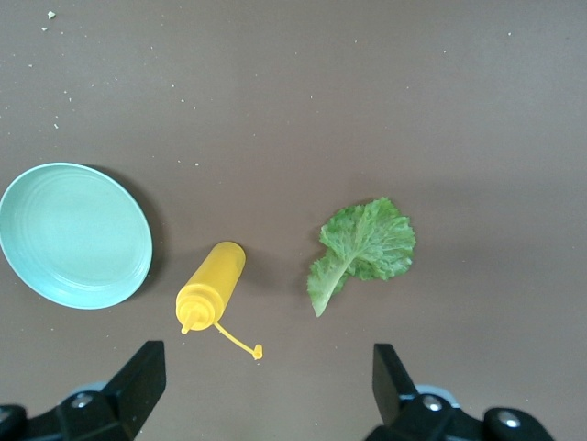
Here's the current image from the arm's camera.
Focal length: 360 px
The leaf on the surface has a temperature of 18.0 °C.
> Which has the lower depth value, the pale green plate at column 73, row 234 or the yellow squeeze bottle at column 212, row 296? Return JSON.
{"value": "yellow squeeze bottle"}
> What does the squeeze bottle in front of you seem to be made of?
It seems to be made of plastic.
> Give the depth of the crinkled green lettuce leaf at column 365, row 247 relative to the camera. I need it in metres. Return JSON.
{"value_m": 0.453}
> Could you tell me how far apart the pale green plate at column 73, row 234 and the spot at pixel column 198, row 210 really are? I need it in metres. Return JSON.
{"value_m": 0.174}
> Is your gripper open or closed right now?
Open, with fingers apart
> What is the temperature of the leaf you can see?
The leaf's temperature is 18.0 °C.
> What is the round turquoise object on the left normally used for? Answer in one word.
Serving
